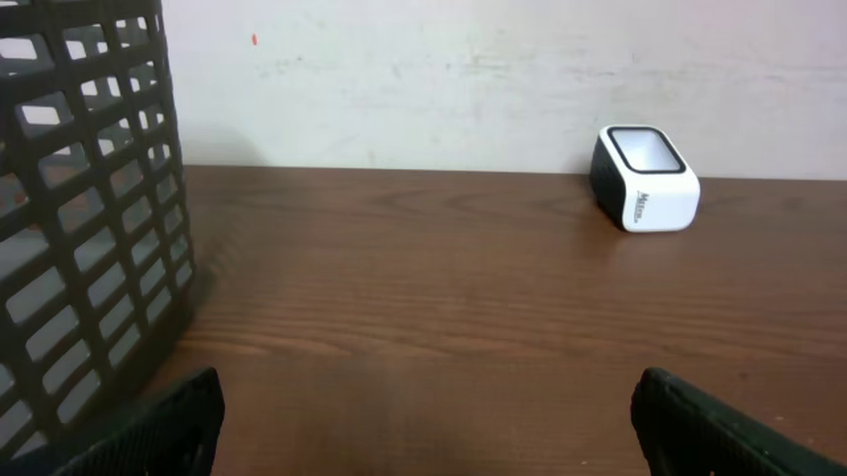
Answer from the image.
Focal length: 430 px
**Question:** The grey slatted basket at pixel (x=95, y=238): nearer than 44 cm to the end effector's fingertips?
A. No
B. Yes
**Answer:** B.

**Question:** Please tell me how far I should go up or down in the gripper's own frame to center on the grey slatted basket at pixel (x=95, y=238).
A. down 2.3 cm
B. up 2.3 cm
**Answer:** A.

